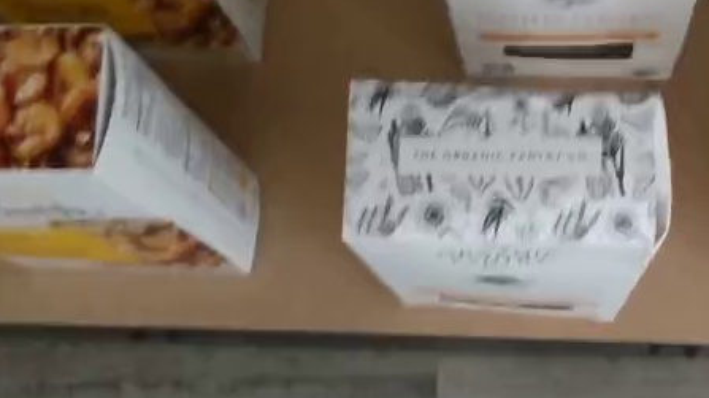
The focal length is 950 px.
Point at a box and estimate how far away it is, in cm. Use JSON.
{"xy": [494, 197], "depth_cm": 35.7}
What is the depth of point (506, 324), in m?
0.534
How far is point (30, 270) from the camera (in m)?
0.555
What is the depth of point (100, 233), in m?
0.438
